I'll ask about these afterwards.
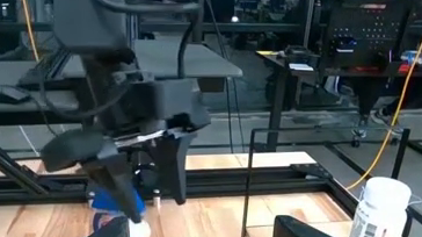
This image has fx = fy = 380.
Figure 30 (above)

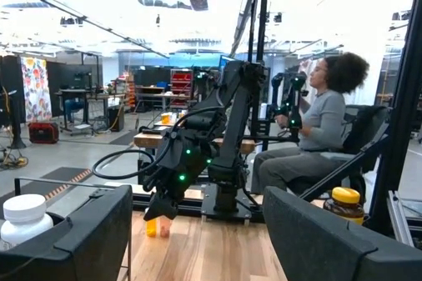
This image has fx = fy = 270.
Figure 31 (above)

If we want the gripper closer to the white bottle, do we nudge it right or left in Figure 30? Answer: right
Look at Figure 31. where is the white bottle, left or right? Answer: left
